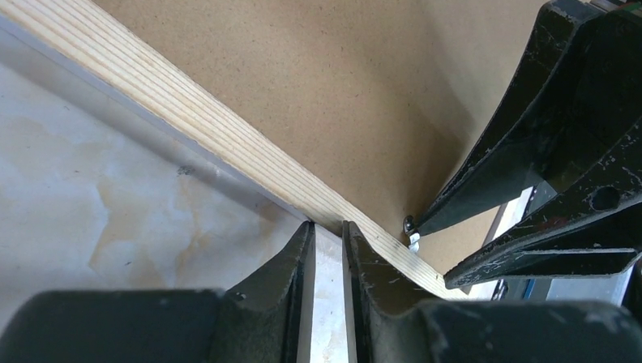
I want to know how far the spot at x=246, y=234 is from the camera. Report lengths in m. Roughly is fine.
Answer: 0.15 meters.
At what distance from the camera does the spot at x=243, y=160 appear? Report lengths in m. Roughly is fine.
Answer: 0.13 meters.
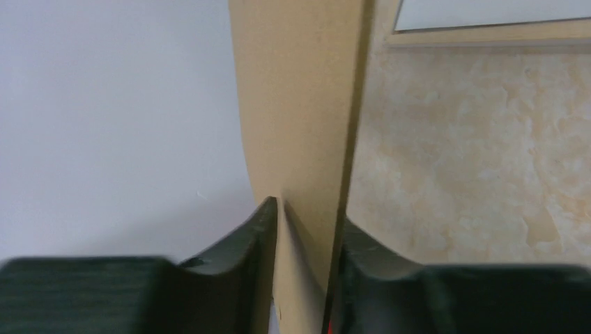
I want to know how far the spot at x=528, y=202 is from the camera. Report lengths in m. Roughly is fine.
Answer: 0.31 meters.
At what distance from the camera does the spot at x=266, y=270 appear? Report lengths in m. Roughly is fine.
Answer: 0.10 meters.
